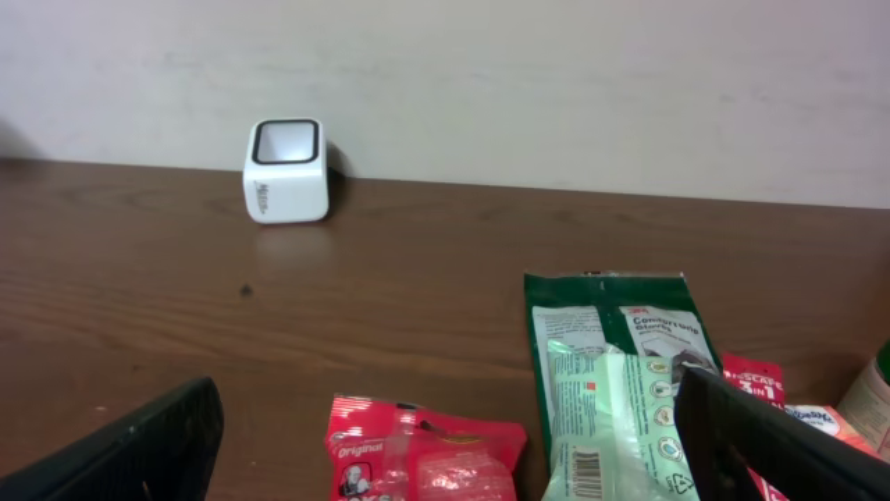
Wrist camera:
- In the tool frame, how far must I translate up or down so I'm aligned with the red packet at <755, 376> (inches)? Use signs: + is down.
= 4
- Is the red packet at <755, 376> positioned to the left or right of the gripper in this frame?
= right
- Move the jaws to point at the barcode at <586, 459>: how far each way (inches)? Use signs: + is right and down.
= 3, 5
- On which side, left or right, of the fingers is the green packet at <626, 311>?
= right
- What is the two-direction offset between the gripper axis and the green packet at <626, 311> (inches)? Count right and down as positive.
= 6, 5
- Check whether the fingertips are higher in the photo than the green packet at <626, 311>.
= no
